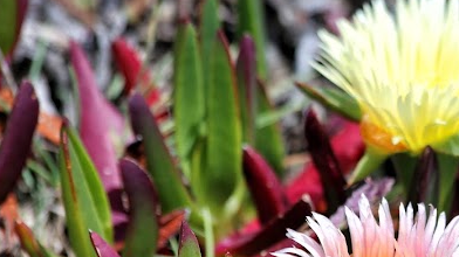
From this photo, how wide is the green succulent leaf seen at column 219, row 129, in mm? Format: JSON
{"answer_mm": 13}

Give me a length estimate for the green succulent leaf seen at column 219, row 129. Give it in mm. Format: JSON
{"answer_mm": 67}

